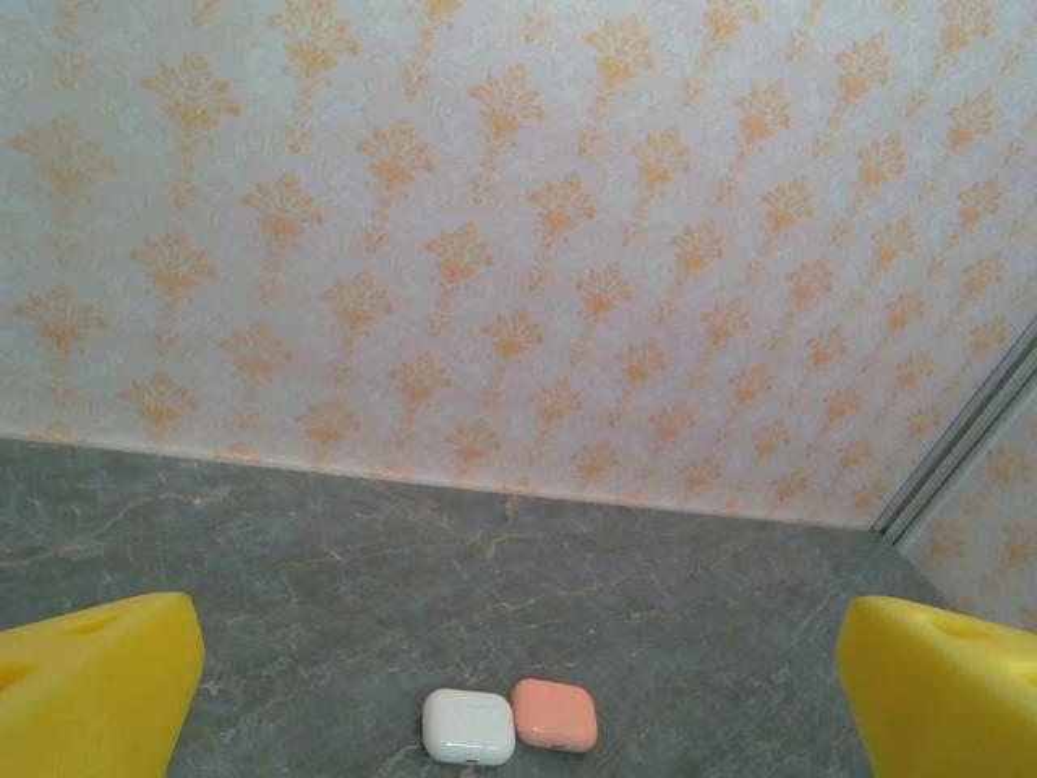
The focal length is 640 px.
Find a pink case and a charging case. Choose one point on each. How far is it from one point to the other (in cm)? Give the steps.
Pink case: at (556, 720), depth ≈ 42.1 cm
Charging case: at (465, 725), depth ≈ 39.6 cm
Difference in the image plane ≈ 5.9 cm
Depth difference = 42.1 − 39.6 = 2.5 cm
Distance = √(difference in the image plane² + depth difference²) = √(5.9² + 2.5²) = 6.4 cm
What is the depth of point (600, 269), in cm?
57.9
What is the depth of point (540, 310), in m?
0.585
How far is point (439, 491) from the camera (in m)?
0.617
